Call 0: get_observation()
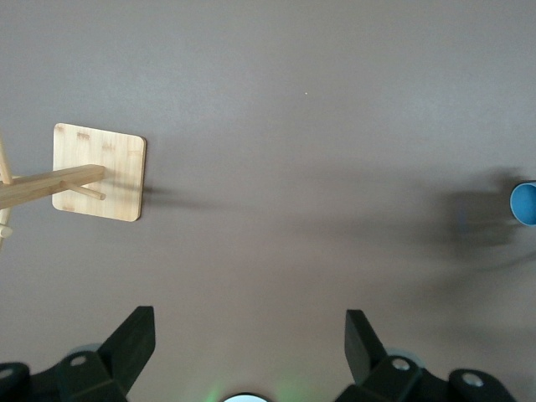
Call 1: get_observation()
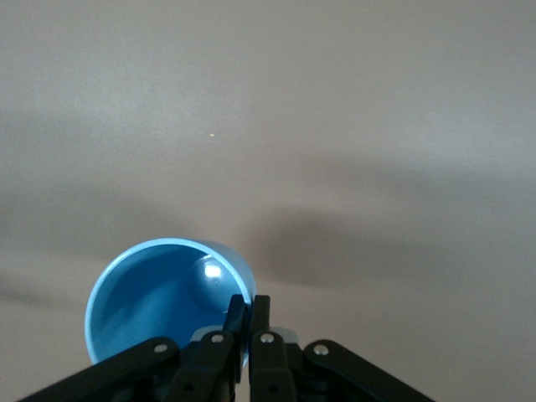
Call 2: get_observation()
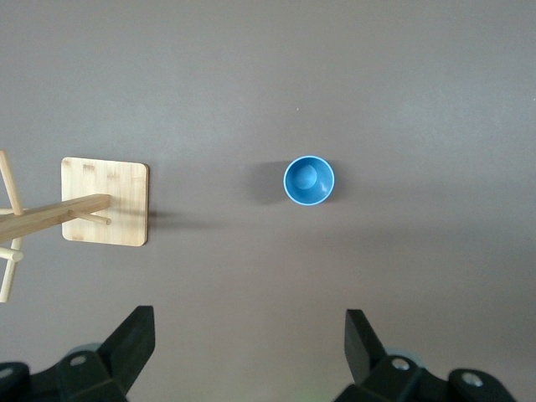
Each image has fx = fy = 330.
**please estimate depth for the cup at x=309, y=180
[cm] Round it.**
About 60 cm.

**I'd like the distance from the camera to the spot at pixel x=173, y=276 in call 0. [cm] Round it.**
About 64 cm.

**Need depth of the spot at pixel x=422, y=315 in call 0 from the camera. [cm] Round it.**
About 66 cm.

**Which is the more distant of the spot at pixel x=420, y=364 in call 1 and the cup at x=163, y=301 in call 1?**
The spot at pixel x=420, y=364 in call 1.

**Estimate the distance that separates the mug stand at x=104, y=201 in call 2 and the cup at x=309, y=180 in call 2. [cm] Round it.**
About 38 cm.

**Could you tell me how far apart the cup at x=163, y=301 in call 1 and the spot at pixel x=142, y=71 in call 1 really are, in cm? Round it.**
About 23 cm.

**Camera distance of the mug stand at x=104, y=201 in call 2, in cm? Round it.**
About 59 cm.

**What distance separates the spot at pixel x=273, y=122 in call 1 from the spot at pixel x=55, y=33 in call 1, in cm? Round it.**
About 23 cm.

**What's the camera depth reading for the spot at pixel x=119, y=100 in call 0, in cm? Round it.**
About 57 cm.

